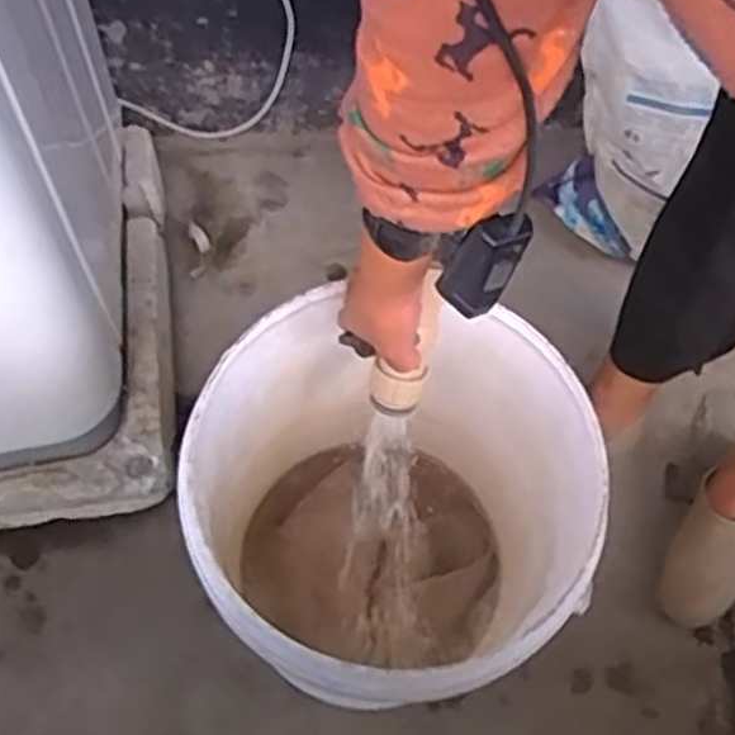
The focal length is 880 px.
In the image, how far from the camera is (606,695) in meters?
0.93

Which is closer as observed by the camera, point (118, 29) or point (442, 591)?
point (442, 591)

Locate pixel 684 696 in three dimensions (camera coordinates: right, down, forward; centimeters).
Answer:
(33.7, 34.9, 94.5)

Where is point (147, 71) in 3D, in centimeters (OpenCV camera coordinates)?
(-27.1, -36.5, 108.3)

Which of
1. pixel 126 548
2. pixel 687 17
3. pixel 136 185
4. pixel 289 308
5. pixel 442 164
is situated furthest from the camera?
pixel 136 185

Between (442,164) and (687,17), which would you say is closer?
(687,17)

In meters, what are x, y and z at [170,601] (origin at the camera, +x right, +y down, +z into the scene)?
(-0.215, 0.255, 0.974)

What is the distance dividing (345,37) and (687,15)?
883mm

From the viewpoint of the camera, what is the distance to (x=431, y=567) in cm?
92.9

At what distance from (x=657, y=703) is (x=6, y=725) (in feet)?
2.23

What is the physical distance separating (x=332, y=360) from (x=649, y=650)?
0.49m

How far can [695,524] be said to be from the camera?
951 millimetres

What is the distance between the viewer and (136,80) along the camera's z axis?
1.09 m

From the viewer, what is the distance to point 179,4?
39.25 inches

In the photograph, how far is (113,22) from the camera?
1020mm

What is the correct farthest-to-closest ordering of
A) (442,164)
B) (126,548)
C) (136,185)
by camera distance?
(136,185) > (126,548) > (442,164)

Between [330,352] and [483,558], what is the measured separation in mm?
291

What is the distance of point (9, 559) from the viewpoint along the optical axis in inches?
38.95

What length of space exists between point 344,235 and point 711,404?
1.672 ft

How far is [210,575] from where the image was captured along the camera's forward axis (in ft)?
1.96

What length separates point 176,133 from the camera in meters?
1.14

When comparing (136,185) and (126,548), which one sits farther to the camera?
(136,185)

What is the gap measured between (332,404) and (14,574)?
16.24 inches
